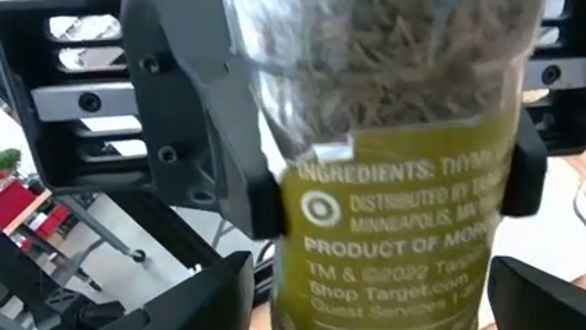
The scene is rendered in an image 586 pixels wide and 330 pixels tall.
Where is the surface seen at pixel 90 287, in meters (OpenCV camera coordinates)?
(-1.693, 1.035, 3.859)

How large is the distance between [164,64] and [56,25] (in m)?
0.040

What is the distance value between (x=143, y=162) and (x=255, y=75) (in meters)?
0.098

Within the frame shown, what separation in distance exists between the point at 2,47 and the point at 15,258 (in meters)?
0.600

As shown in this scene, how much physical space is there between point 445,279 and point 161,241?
1.896ft

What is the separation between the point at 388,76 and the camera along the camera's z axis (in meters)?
0.053

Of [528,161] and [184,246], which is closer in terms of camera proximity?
[528,161]

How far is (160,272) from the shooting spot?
3.387 metres

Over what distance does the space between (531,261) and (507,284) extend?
13.93 inches

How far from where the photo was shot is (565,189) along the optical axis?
43.7 cm

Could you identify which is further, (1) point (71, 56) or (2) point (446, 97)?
(1) point (71, 56)

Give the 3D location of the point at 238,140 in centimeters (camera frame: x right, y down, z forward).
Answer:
(-0.8, -0.4, 7.2)

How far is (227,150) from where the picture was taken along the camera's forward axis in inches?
2.90

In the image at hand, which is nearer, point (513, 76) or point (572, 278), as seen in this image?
point (513, 76)

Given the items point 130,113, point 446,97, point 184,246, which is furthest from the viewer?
point 184,246

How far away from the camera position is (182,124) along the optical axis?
125mm

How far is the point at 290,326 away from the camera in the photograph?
7.9 centimetres

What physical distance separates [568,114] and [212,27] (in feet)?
0.402

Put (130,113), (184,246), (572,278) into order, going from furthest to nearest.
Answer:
1. (184,246)
2. (572,278)
3. (130,113)

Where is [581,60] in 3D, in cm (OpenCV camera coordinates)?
(9.1, -3.3, 13.7)

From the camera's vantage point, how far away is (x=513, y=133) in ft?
0.207

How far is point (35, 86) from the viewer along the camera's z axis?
13.7cm

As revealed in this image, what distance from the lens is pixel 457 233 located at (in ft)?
0.207
